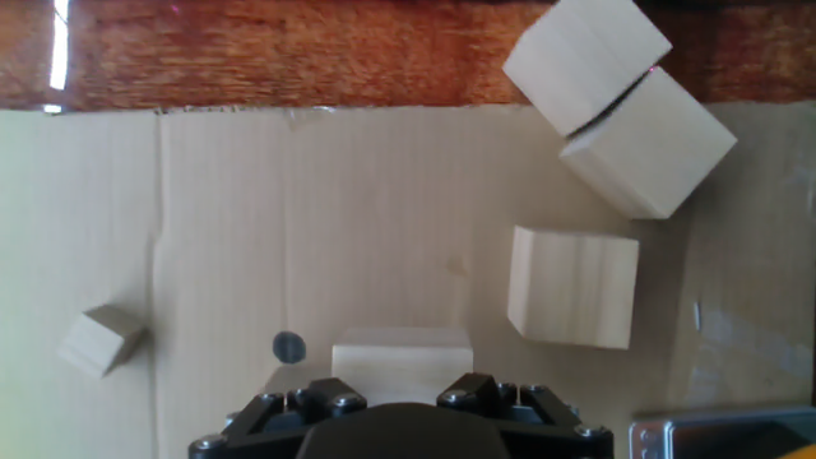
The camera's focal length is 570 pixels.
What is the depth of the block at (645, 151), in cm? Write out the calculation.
Actual size ~ 7.6 cm
Edge pixels: (603, 197), (693, 100)
Size in the image = sqrt((693 - 603)**2 + (197 - 100)**2) = 132 px
Depth = focal length * actual size / size in the image = 570 * 7.6 / 132 = 32.8 cm
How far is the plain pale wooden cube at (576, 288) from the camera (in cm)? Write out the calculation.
Actual size ~ 7.1 cm
Edge pixels: (511, 282), (632, 294)
Size in the image = sqrt((632 - 511)**2 + (294 - 282)**2) = 122 px
Depth = focal length * actual size / size in the image = 570 * 7.1 / 122 = 33.2 cm
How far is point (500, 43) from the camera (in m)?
0.381
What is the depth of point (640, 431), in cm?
38.0
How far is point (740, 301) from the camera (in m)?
0.386
